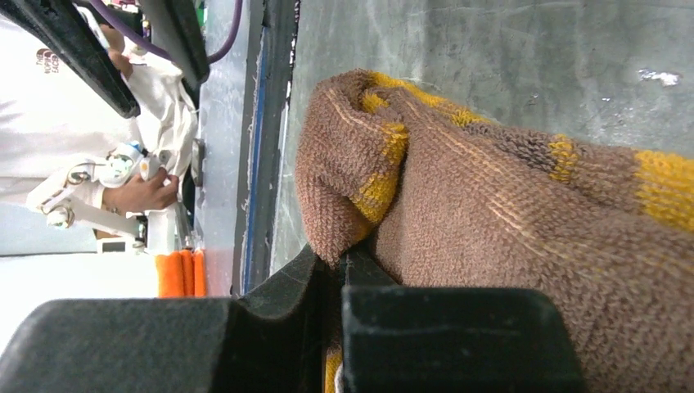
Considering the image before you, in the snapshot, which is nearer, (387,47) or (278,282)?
(278,282)

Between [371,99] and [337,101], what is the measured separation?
1.3 cm

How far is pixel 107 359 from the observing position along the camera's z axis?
30 mm

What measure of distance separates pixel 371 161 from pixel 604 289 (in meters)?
0.06

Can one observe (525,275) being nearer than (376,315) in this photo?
No

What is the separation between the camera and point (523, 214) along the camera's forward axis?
0.07 metres

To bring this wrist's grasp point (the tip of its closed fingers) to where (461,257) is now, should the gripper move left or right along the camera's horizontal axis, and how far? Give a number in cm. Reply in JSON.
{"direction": "right", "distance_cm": 2.9}

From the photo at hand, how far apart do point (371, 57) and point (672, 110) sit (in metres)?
0.11

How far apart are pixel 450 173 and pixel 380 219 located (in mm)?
34

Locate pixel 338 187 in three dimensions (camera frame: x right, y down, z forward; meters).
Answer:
(-0.004, -0.002, 0.104)

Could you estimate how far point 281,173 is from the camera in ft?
0.84

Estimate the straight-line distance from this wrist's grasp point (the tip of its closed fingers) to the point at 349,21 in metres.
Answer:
0.10

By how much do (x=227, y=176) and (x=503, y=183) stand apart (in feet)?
1.26

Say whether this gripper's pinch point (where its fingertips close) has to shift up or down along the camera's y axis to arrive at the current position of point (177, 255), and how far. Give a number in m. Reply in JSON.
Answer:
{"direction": "down", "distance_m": 0.076}

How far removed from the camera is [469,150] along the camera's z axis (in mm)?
79

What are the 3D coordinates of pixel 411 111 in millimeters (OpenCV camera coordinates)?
(16, -24, 101)

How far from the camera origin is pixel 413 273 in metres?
0.09

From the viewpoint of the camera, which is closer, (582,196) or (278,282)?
(582,196)

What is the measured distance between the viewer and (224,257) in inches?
16.54

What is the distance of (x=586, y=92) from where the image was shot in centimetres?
7.7

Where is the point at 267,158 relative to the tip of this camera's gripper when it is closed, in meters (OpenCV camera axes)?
(-0.063, -0.048, 0.134)

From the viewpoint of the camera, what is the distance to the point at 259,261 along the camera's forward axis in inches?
11.71

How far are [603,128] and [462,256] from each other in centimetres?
4.0

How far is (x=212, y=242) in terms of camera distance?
1.685 ft

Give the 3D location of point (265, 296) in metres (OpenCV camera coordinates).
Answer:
(-0.019, 0.022, 0.077)

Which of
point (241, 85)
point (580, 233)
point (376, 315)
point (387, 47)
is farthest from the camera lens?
point (241, 85)

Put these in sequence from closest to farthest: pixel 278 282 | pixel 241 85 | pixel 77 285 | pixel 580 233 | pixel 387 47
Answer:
pixel 580 233 < pixel 278 282 < pixel 387 47 < pixel 241 85 < pixel 77 285
